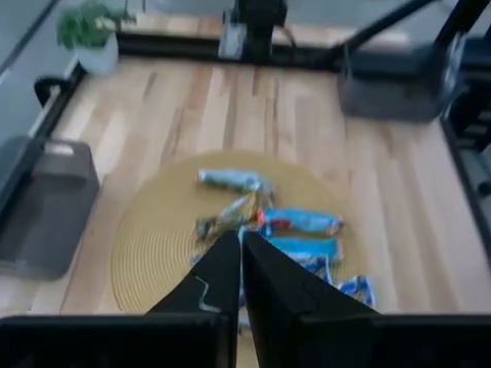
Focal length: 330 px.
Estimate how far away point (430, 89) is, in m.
0.644
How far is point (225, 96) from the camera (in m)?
0.665
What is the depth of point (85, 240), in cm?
48.8
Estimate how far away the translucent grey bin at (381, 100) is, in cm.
57.3
